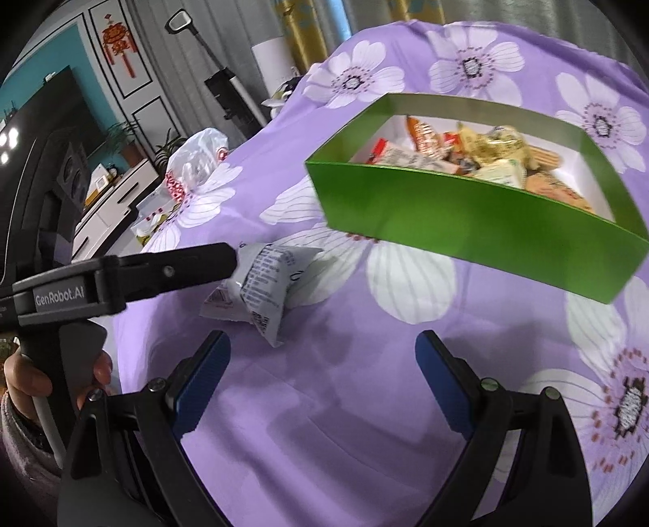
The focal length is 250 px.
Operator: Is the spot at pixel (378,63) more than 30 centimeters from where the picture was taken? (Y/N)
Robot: Y
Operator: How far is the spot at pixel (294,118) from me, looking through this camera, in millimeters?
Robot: 445
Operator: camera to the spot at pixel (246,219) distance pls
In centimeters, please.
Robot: 26.3
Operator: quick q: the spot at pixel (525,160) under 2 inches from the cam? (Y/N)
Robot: N
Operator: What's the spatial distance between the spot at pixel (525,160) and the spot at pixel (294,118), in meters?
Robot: 0.433
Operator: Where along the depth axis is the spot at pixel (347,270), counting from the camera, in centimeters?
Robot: 18.8
